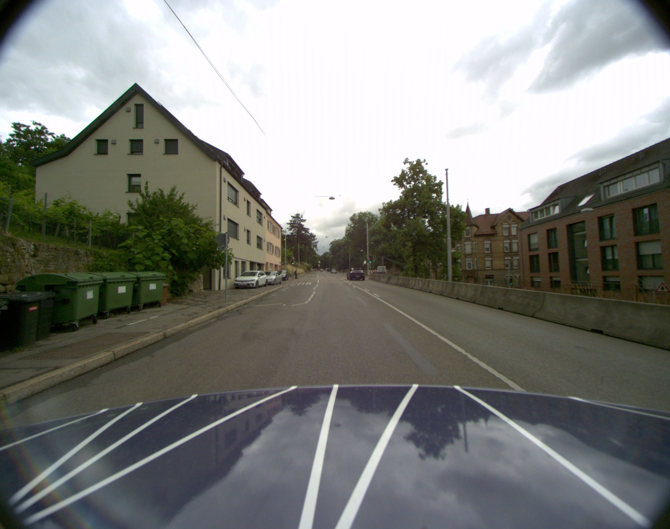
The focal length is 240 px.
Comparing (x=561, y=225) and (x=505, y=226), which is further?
(x=505, y=226)

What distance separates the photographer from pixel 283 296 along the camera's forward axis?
15.3 metres

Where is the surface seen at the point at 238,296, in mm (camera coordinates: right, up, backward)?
(-5836, -1733, -14038)

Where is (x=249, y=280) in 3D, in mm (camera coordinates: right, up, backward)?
(-6661, -1050, -18116)

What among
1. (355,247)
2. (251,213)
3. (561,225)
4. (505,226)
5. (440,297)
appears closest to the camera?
(440,297)

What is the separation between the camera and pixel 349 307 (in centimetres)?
903

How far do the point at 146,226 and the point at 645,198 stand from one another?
34011 millimetres

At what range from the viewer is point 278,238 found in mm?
35994

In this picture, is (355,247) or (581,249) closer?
(581,249)

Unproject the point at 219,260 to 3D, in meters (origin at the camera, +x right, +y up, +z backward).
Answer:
(-6.88, 0.37, -13.85)

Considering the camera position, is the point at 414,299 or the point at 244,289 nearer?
the point at 414,299

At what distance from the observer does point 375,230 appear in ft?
165

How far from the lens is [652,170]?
18.6 metres

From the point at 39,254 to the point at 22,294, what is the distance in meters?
2.13

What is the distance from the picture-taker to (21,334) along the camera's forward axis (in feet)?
14.9

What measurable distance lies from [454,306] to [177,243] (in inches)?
487

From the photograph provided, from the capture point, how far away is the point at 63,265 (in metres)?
7.29

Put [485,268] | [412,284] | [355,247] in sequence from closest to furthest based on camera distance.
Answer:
[412,284] < [485,268] < [355,247]

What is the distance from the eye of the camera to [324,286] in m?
21.6

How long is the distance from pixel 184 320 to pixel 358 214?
50707mm

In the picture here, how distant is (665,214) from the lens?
17316mm

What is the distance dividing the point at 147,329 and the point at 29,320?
2220 millimetres

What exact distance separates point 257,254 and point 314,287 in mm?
8913
